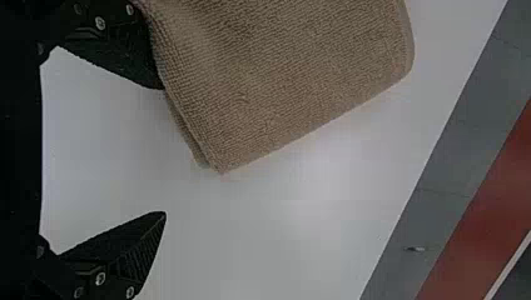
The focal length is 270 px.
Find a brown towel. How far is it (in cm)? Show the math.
Position in the image: (269, 64)
Edges: (164, 86), (390, 86)
Apparent span = 390 - 164 = 226 px
True span ≈ 16.4 cm
Distance from the camera = focal length * true span / apparent span = 270 * 16.4 / 226 = 19.6 cm
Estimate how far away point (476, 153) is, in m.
1.568
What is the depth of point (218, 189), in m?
0.247
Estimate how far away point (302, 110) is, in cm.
19.7
